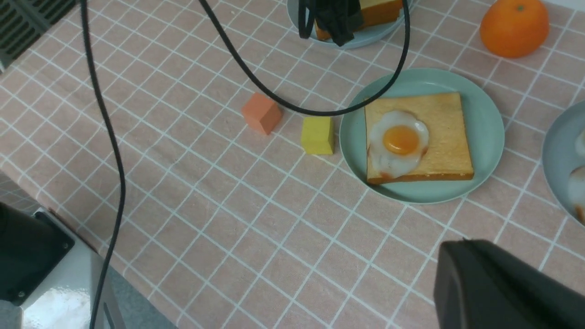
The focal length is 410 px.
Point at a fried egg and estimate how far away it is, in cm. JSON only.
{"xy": [399, 134], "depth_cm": 48.2}
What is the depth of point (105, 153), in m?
0.598
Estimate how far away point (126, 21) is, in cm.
72.4
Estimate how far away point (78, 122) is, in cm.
63.7
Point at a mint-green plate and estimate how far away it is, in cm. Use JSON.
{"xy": [421, 81], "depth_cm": 53.8}
